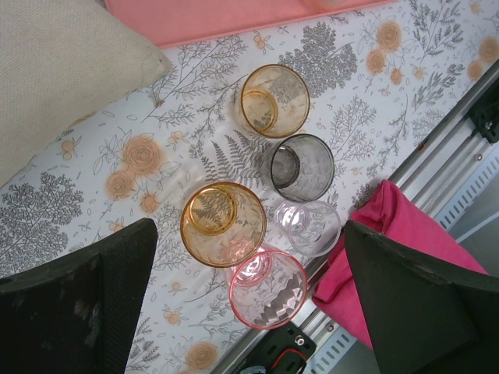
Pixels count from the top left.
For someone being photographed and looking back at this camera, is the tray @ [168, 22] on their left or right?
right
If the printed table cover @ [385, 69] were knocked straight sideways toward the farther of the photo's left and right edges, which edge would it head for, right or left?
left
